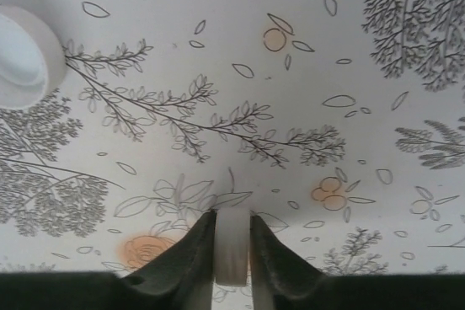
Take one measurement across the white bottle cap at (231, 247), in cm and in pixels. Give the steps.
Physical span: about 3.2 cm
Edges: (231, 285), (232, 207)
Span in pixels = sqrt((232 - 231)^2 + (285 - 207)^2) = 78 px
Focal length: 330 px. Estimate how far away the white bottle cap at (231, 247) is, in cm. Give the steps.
Depth = focal length * physical span / span in pixels = 330 * 3.2 / 78 = 13.5 cm
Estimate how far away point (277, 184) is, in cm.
13.9
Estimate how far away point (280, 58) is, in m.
0.112
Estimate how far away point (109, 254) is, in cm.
16.7
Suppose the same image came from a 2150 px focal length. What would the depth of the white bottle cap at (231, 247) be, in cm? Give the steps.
Depth = focal length * physical span / span in pixels = 2150 * 3.2 / 78 = 88.2 cm
